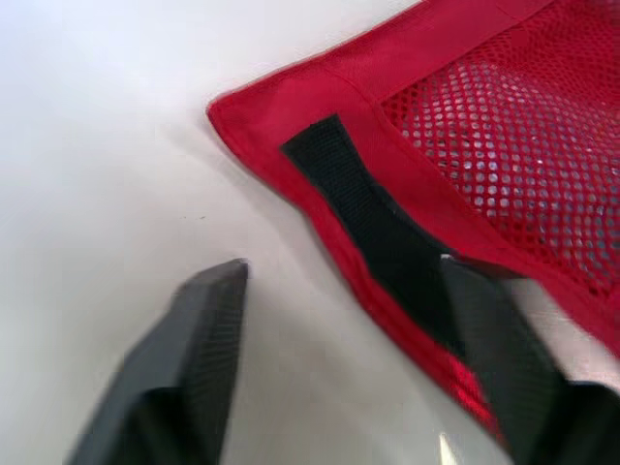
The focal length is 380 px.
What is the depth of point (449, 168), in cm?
12.9
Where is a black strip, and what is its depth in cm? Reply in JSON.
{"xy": [401, 254], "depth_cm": 11.6}
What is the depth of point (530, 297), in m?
0.069
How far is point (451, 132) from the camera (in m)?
0.135
